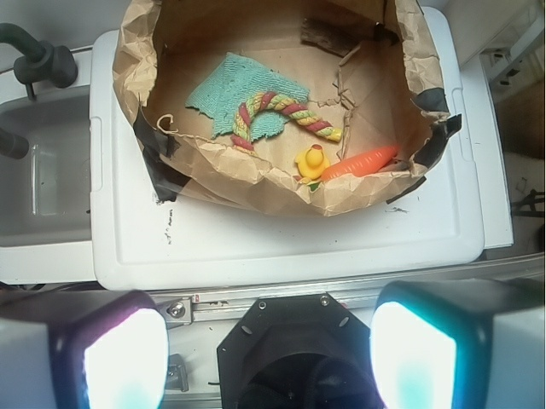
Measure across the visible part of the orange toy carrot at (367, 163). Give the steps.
Actual span ≈ 8.2 cm
Endpoints: (320, 179), (398, 153)
Span in pixels = √((398 − 320)² + (179 − 153)²) = 82 px
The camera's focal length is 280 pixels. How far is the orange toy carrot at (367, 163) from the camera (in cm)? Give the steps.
Distance = focal length × actual span / span in pixels = 280 × 8.2 / 82 = 28.0 cm
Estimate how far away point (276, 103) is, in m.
0.284
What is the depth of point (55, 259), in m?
0.304
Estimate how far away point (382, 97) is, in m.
0.291
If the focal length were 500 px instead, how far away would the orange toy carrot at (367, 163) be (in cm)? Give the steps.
Distance = focal length × actual span / span in pixels = 500 × 8.2 / 82 = 50.0 cm
